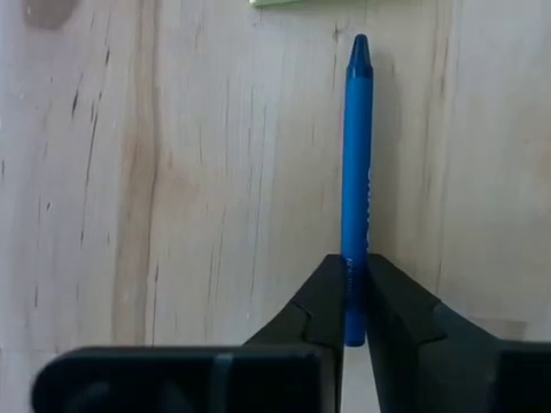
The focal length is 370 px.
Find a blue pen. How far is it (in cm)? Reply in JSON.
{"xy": [359, 72], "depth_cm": 9.2}
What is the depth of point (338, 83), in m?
0.10
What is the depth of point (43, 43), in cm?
9.7
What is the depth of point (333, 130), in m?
0.10
